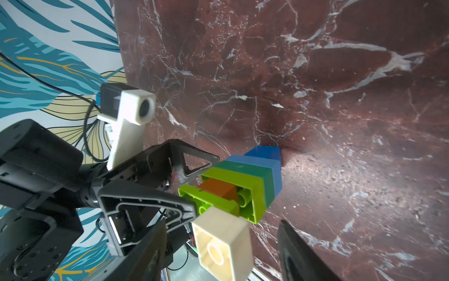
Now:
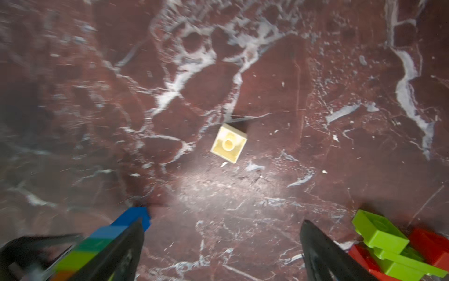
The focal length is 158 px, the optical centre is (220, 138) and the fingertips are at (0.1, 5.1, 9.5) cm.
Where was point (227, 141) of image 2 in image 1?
out of view
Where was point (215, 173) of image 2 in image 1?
out of view
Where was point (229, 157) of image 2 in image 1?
out of view
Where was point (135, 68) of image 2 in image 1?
out of view
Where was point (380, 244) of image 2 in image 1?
out of view
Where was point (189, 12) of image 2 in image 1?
out of view
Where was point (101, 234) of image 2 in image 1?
[238, 160]
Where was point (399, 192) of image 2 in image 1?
out of view
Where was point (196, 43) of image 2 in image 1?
out of view
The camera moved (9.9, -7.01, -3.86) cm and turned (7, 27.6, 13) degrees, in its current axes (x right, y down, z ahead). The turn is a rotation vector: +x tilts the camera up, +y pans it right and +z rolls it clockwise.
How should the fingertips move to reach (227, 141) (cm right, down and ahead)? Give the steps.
In image 1: out of view, so can't triangulate
Depth ≈ 18.1 cm
Right of the camera = (x - centre x) * depth / focal length = (227 - 220) * 18.1 / 158 = 0.8 cm
Down from the camera = (y - centre y) * depth / focal length = (141 - 138) * 18.1 / 158 = 0.3 cm
From the fingertips = (right, down, depth) - fingertips = (0.8, 0.3, 18.1) - (0.1, 5.1, 9.5) = (0.7, -4.8, 8.6) cm
Between the fingers? no
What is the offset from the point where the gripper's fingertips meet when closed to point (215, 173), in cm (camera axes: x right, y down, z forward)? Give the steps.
In image 1: out of view, so can't triangulate
Depth ≈ 22.0 cm
Right of the camera ≈ -0.7 cm
Down from the camera ≈ 4.6 cm
From the fingertips = (right, down, depth) - fingertips = (-0.7, 4.6, 22.0) - (0.1, 5.1, 9.5) = (-0.8, -0.5, 12.5) cm
Between the fingers? no
